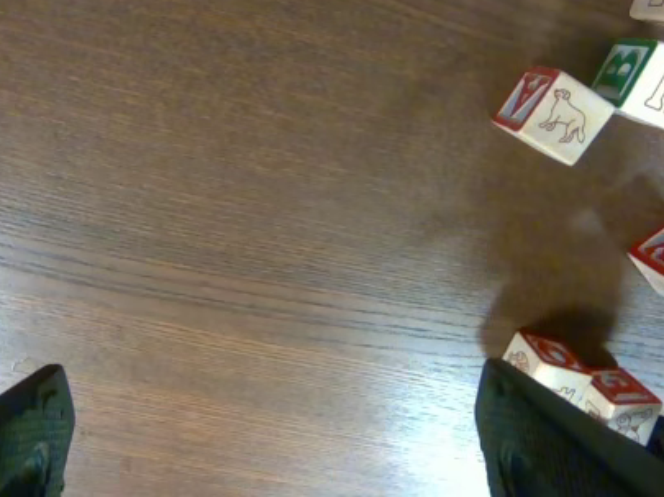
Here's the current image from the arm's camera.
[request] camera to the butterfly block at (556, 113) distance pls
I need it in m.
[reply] about 0.219 meters
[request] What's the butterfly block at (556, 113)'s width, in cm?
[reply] about 3.8 centimeters
